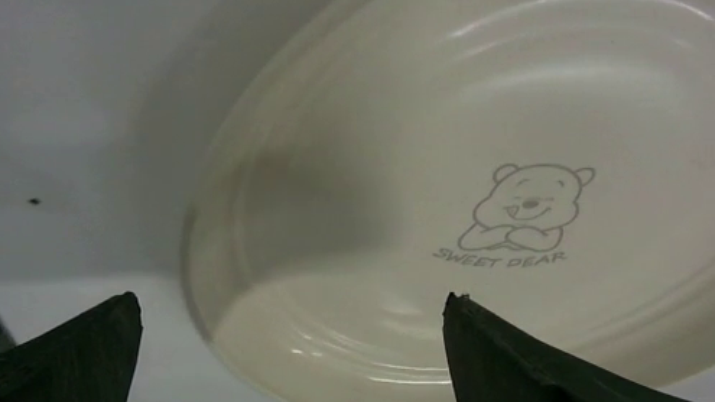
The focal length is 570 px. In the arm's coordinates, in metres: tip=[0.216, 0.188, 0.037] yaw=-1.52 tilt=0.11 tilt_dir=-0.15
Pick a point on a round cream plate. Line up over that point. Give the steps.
Round cream plate: pixel (523, 122)
Spot straight below the gripper: (290, 226)
Error right in the picture ≈ 0.063 m
Error up in the picture ≈ 0.035 m
Picture right, in the arm's axes = (cos(yaw), sin(yaw)) = (cos(-1.52), sin(-1.52)) = (0.051, -0.999)
Picture up, in the arm's axes = (-sin(yaw), cos(yaw)) = (0.999, 0.051)
Move = error right · picture right + error up · picture up = 0.063 · (0.051, -0.999) + 0.035 · (0.999, 0.051) = (0.038, -0.061) m
New position = tip + move = (0.216, 0.188) + (0.038, -0.061) = (0.254, 0.127) m
Distance to move = √(0.038² + (-0.061)²) = 0.072 m
Lined up to begin with (within 0.02 m)? 0.072 ≥ 0.02, so no
